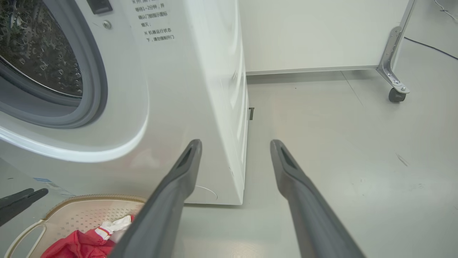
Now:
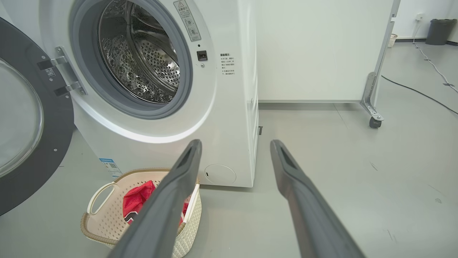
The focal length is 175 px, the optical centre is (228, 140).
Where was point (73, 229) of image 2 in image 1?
out of view
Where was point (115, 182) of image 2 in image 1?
[44, 220]
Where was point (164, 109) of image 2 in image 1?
[79, 112]
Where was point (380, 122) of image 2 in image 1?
[404, 94]
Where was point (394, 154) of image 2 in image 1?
[424, 140]
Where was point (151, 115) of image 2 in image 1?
[65, 123]
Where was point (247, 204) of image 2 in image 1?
[235, 228]
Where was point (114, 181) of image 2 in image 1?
[43, 219]
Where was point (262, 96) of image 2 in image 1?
[252, 68]
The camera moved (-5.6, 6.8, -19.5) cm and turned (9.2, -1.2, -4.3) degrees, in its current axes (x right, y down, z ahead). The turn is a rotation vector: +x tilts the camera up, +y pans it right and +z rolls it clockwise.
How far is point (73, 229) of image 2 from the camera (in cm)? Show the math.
In image 1: out of view, so can't triangulate
Depth by eye ≈ 56.8 cm
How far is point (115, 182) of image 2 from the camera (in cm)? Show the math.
In image 1: (44, 220)
Lens distortion: too large to triangulate
Depth by eye ≈ 52.6 cm
